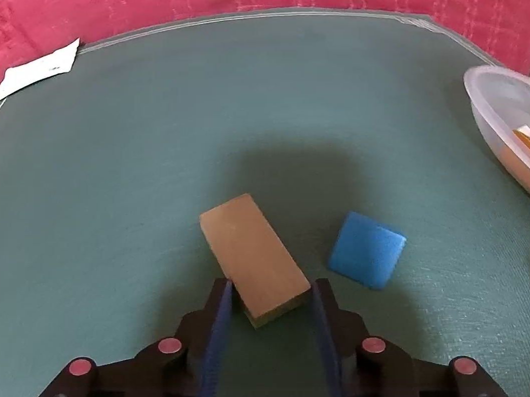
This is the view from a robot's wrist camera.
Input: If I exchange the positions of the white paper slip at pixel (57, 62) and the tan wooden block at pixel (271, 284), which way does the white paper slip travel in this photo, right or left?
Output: right
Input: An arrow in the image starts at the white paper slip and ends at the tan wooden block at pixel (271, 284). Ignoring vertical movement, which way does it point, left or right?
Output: right
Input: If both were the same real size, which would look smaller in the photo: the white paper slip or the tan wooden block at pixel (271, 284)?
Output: the white paper slip
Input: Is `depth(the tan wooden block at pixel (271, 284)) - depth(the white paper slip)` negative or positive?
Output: negative
